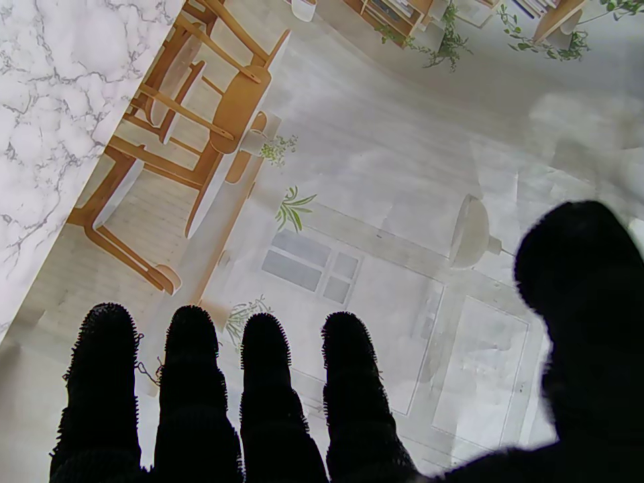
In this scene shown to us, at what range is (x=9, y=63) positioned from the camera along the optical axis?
21.6 cm

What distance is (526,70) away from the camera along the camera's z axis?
0.880 meters

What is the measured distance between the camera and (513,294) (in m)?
0.687

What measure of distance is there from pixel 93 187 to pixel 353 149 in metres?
0.439

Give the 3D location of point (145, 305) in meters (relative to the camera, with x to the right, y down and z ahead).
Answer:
(-0.257, 0.093, 0.505)

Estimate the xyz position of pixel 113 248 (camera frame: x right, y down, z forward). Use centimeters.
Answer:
(-30.6, 1.0, 50.3)

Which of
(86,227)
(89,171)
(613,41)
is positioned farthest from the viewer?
(613,41)

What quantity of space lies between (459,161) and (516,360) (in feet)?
1.208

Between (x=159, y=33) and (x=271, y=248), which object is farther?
(x=271, y=248)

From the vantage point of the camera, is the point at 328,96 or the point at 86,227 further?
the point at 328,96

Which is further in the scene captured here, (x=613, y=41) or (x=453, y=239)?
(x=613, y=41)

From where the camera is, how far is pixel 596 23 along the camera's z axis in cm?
95.3

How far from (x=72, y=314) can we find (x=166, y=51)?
418 millimetres

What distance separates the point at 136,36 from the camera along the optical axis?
367mm

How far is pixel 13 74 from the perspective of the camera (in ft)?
0.735

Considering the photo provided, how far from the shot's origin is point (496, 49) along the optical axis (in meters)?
0.886

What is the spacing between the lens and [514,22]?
91.8 cm

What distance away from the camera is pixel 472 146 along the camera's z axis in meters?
0.754

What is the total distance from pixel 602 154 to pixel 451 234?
16.76 inches

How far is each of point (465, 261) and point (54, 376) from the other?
651mm

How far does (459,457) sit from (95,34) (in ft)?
2.349

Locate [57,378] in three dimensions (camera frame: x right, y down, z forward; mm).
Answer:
(-338, 175, 427)

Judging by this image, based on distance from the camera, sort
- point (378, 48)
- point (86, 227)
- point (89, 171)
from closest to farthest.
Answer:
point (89, 171)
point (86, 227)
point (378, 48)
